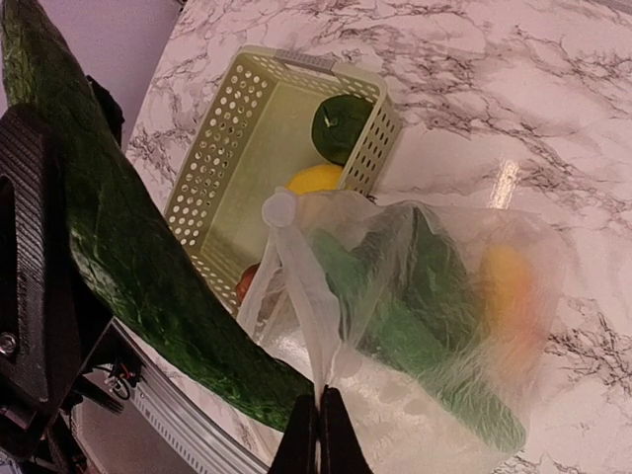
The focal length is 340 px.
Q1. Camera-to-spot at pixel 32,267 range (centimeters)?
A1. 6.0

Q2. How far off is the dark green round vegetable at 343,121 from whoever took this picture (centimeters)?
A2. 31.6

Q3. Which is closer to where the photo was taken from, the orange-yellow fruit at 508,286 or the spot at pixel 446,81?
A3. orange-yellow fruit at 508,286

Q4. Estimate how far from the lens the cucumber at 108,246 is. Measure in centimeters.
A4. 6.9

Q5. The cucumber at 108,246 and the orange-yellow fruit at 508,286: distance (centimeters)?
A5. 30.1

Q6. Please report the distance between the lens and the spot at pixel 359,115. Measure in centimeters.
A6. 31.1

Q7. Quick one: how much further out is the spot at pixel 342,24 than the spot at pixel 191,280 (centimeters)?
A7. 30.2

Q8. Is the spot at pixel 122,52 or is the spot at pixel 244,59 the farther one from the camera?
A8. spot at pixel 122,52

